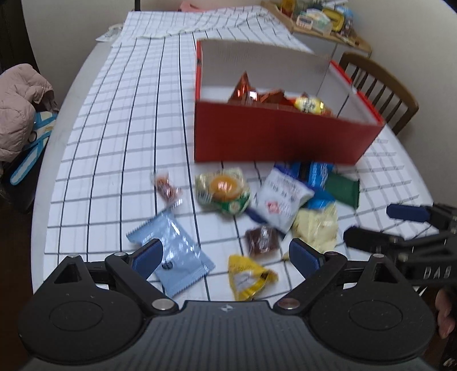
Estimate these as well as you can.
Can I get the width of the egg-yolk pastry pack (metres)? Return JSON. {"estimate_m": 0.066}
For this image, determine the depth of the light-blue biscuit packet at 184,264. Report lengths in metres. Return JSON. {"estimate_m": 0.218}
Which is the more distant of the egg-yolk pastry pack and the yellow packet at 248,277? Return JSON. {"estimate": "egg-yolk pastry pack"}
